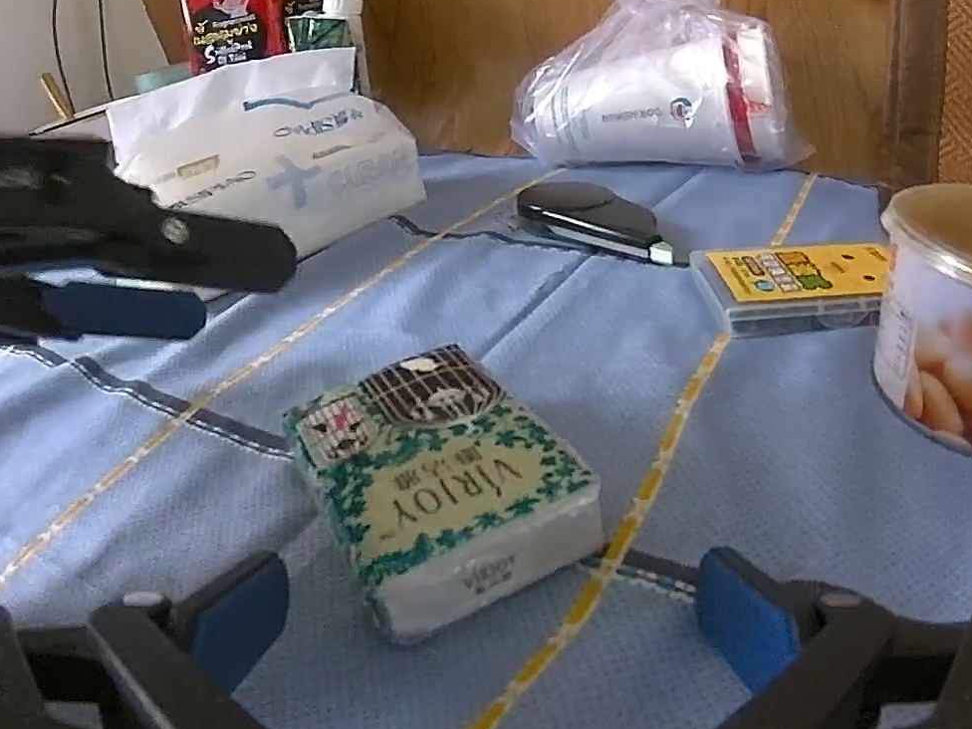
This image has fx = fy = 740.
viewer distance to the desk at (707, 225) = 34.1 centimeters
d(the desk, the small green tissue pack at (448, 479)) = 23.2 centimeters
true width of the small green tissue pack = 5.6 centimeters
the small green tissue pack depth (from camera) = 16.5 centimeters
